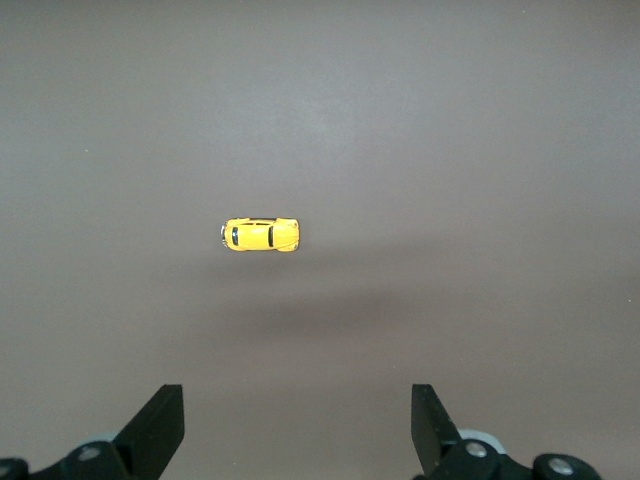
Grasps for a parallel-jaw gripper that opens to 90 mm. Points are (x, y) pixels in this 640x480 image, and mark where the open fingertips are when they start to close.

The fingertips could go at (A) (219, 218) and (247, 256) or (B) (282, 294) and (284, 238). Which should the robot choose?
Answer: A

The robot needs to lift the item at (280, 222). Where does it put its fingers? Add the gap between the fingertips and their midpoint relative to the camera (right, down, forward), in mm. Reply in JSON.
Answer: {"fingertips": [[260, 254], [261, 212]], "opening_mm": 61, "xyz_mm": [-89, -16, 560]}

